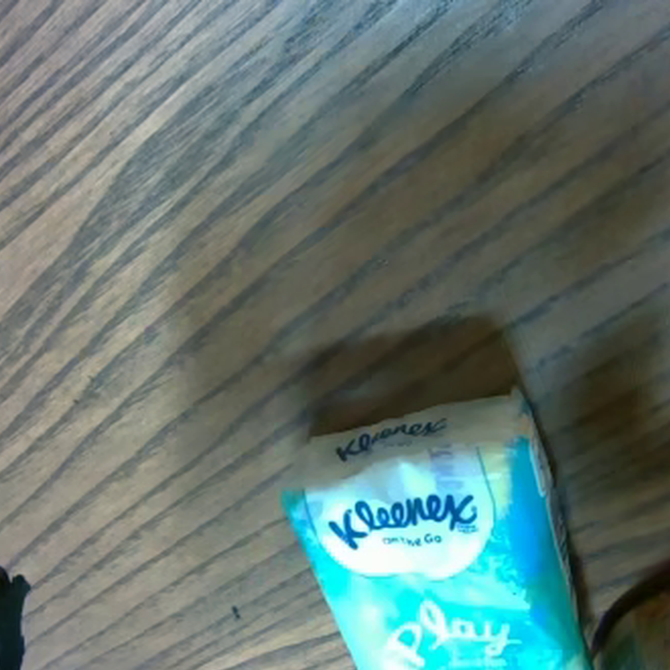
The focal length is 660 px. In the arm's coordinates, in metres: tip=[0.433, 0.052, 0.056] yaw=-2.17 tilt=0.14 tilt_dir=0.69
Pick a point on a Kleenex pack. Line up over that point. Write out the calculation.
Kleenex pack: at (419, 504)
Where the gripper would land: (391, 469)
Gap right in the picture ≈ 0.006 m
Gap up in the picture ≈ -0.005 m
Picture right, in the arm's axes = (cos(yaw), sin(yaw)) = (cos(-2.17), sin(-2.17)) = (-0.564, -0.826)
Picture up, in the arm's axes = (-sin(yaw), cos(yaw)) = (0.826, -0.564)
Move = gap right × picture right + gap up × picture up = 0.006 × (-0.564, -0.826) + (-0.005) × (0.826, -0.564) = (-0.008, -0.002) m
Goal = tip + move = (0.433, 0.052) + (-0.008, -0.002) = (0.425, 0.050) m
Length of the move = √((-0.008)² + (-0.002)²) = 0.008 m
Lined up already (within 0.02 m)? 0.008 < 0.02, so yes
